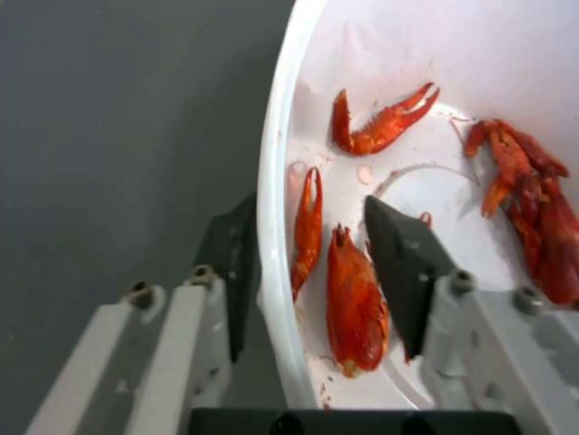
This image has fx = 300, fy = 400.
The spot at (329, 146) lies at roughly 6.6 inches from the camera.
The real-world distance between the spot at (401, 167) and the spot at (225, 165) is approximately 4.3 inches.
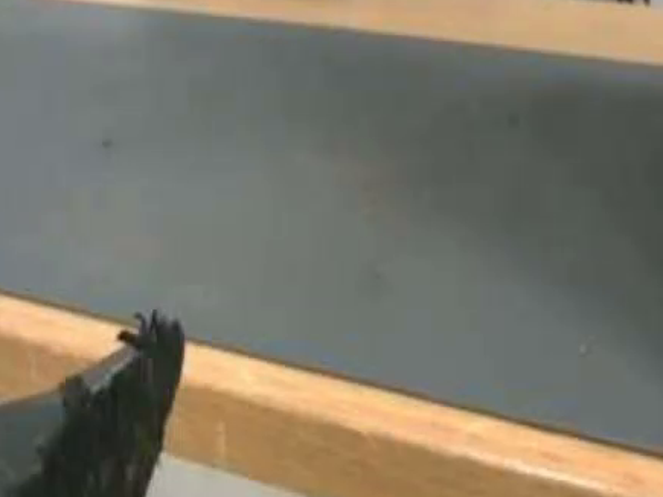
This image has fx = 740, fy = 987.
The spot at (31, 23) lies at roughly 25.6 inches from the camera.
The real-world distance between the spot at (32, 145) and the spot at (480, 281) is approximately 10.2 inches.
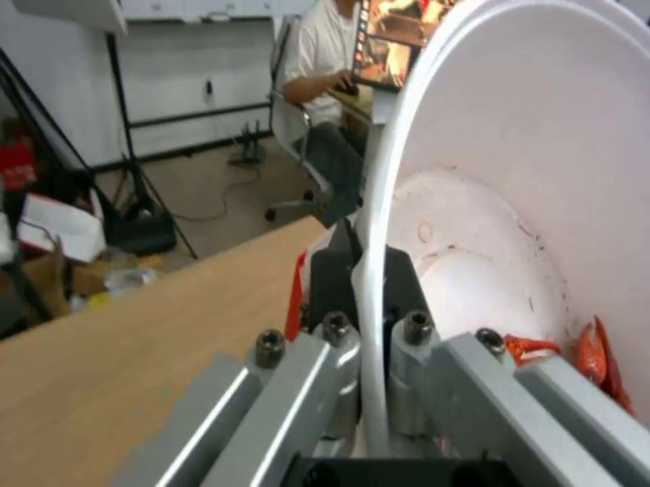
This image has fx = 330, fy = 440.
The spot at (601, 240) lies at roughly 8.1 inches from the camera.
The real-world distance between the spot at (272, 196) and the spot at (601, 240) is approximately 95.1 inches.
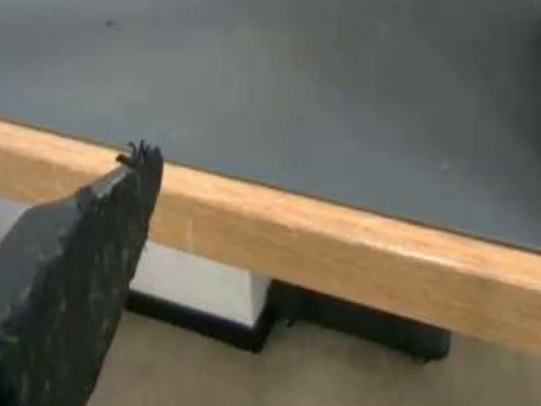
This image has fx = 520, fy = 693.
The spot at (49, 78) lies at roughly 13.4 inches from the camera.
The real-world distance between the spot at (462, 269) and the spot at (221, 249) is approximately 4.5 inches.
